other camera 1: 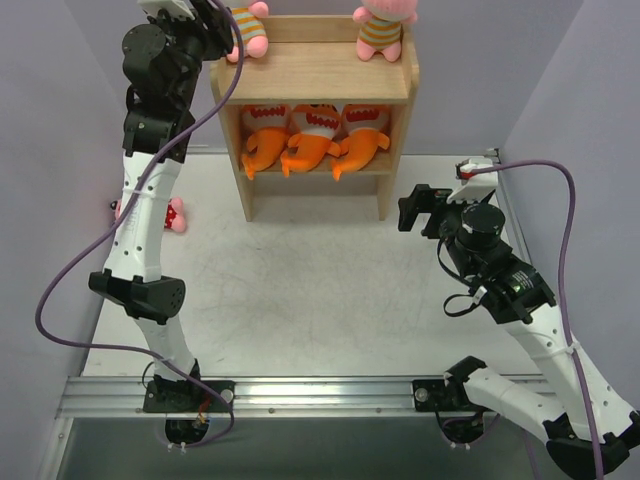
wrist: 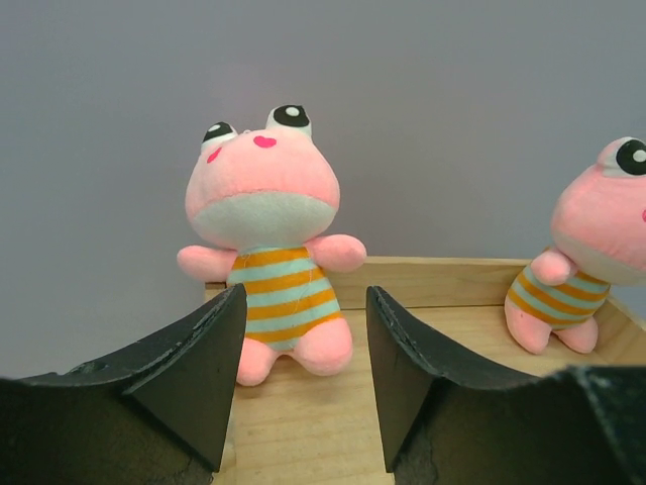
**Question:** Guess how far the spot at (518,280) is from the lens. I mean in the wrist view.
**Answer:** 39.7 centimetres

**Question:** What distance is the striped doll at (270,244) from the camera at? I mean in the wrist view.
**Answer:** 27.7 centimetres

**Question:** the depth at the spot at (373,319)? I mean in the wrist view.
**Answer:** 12.9 centimetres

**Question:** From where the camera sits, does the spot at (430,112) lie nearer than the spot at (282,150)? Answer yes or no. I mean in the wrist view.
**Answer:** no

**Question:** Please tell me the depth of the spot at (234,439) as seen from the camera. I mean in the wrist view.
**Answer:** 25.5 centimetres

